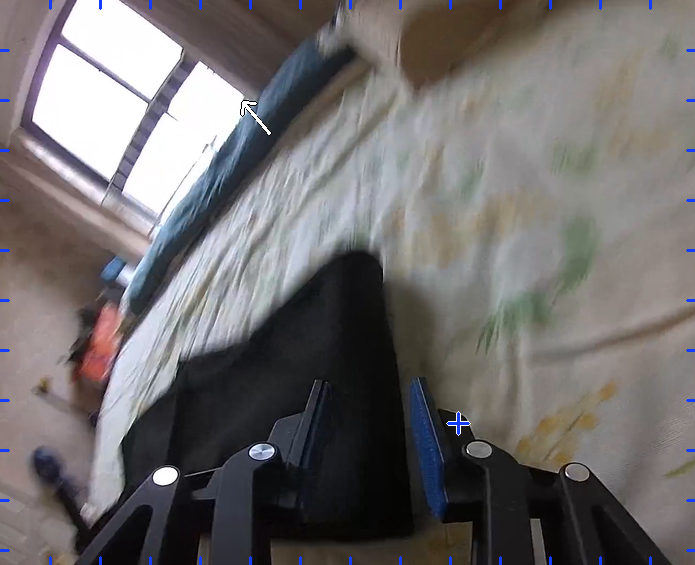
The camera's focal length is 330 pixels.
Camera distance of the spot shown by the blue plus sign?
85 mm

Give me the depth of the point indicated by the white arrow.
1344 mm

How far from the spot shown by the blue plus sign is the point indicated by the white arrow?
1632 mm

